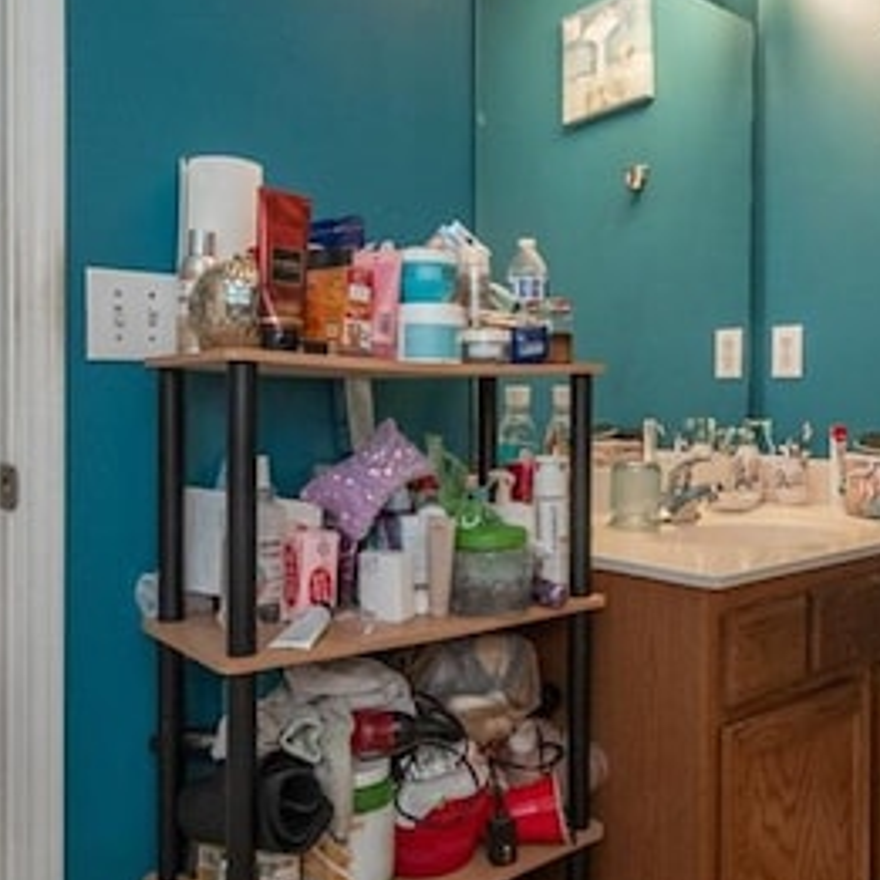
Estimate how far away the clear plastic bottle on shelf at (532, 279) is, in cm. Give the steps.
Opposite edges: (529, 236), (529, 319)
Physical span ≈ 12.8 cm
Span in the image = 319 − 236 = 83 px
Focal length ≈ 910 px
Distance from the camera = focal length × physical span ÷ span in the image = 910 × 12.8 ÷ 83 = 140.3 cm
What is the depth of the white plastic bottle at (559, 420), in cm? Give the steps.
Opposite edges: (561, 383), (555, 456)
Physical span ≈ 14.3 cm
Span in the image = √((561 − 555)² + (456 − 383)²) = 73 px
Distance from the camera = focal length × physical span ÷ span in the image = 910 × 14.3 ÷ 73 = 178.3 cm
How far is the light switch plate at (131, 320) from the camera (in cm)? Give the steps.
Opposite edges: (131, 269), (131, 362)
Physical span ≈ 13.2 cm
Span in the image = 362 − 269 = 93 px
Distance from the camera = focal length × physical span ÷ span in the image = 910 × 13.2 ÷ 93 = 129.2 cm
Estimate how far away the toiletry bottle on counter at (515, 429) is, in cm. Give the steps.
Opposite edges: (520, 383), (516, 461)
Physical span ≈ 15.5 cm
Span in the image = √((520 − 516)² + (461 − 383)²) = 78 px
Distance from the camera = focal length × physical span ÷ span in the image = 910 × 15.5 ÷ 78 = 180.8 cm
